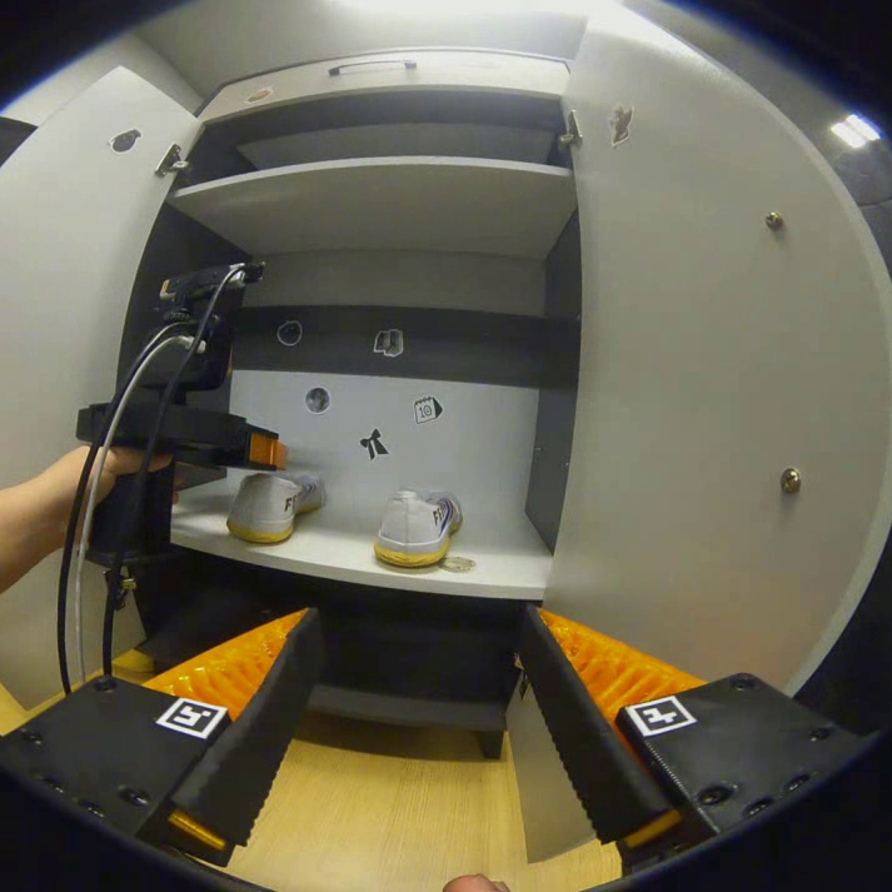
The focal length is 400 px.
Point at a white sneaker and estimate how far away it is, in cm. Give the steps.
Location: (422, 521)
Opposite edges: (383, 518), (450, 537)
Size in the image = sqrt((450 - 383)^2 + (537 - 518)^2) = 70 px
Physical size: about 6.5 cm
Depth = focal length * physical size / size in the image = 400 * 6.5 / 70 = 37.1 cm
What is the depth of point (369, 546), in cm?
40.0
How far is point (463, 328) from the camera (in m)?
0.57
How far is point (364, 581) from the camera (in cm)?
33.2
